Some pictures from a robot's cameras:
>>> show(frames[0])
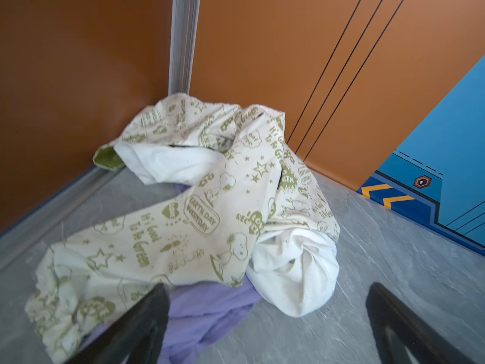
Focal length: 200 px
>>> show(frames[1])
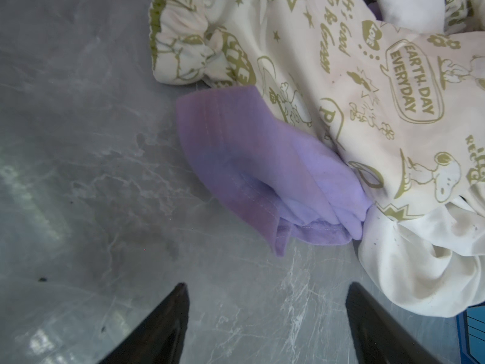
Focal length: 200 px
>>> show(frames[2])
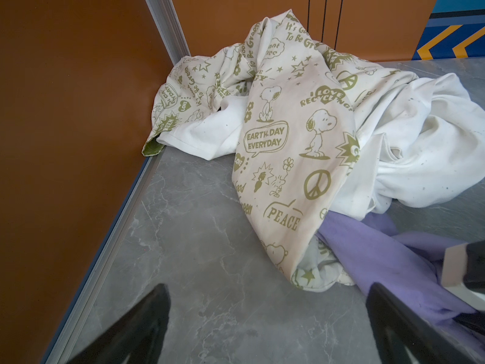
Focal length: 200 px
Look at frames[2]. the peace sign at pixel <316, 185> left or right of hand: right
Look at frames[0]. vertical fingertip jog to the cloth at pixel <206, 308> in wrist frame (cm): 16.3 down
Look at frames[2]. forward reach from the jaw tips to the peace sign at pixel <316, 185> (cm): 10.7
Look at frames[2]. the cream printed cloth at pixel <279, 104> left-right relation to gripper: right
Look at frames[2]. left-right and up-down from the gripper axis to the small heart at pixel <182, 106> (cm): 18.8 to the left, then 2.0 up
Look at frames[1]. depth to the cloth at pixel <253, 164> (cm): 10.9
